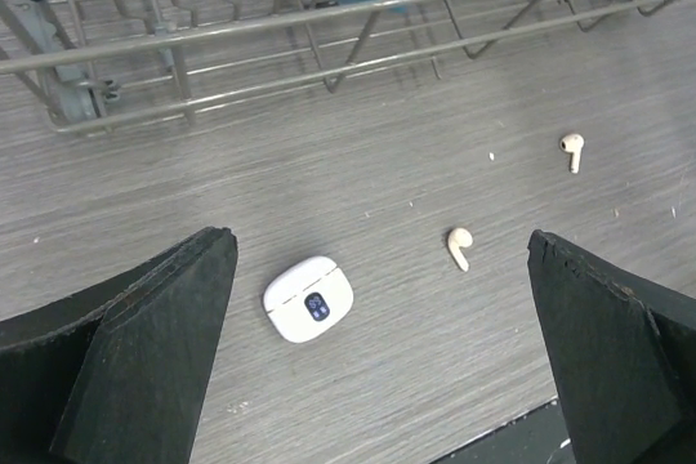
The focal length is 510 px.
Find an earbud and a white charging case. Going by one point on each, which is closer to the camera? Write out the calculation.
Earbud: pixel (459, 239), depth ≈ 36.7 cm
White charging case: pixel (309, 297), depth ≈ 31.3 cm
Compare the depths: 31.3 < 36.7
Answer: white charging case
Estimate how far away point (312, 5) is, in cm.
33.9
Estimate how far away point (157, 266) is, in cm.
10.9
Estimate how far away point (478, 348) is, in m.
0.367
